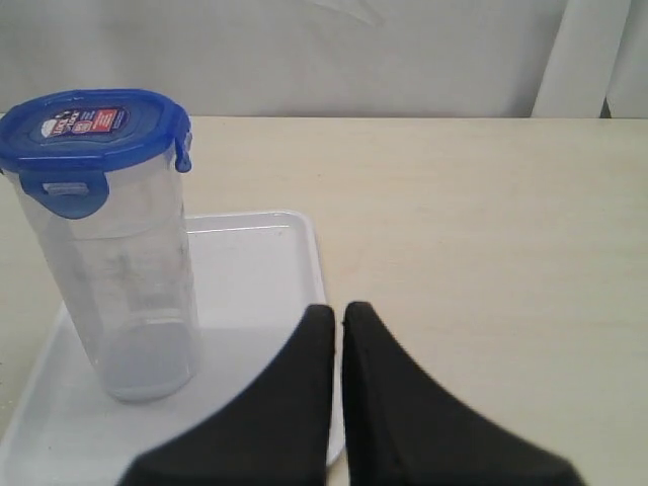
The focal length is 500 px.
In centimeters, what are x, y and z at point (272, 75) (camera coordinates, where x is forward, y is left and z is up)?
(69.0, 6.9, 20.3)

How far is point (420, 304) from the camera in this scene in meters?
0.381

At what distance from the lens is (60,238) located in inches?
9.82

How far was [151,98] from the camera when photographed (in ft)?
0.915

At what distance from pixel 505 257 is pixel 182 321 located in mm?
274

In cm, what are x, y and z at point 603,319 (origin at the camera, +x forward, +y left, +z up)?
(37.3, -20.8, -7.2)

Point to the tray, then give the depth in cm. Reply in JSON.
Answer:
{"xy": [258, 263], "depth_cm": 41.7}

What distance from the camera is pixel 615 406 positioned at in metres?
0.309

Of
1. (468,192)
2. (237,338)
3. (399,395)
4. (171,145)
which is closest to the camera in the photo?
(399,395)

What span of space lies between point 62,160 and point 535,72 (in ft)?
2.066

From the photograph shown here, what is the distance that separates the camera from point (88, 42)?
67.0cm

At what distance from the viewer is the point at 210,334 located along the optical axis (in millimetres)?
356

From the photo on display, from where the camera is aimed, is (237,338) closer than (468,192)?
Yes

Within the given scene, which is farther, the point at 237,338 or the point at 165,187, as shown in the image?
the point at 237,338

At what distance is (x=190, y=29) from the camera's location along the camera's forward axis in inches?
26.03

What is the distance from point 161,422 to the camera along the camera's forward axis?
0.302 meters

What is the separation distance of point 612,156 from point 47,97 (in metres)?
0.601

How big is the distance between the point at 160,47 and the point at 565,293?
57.3 centimetres
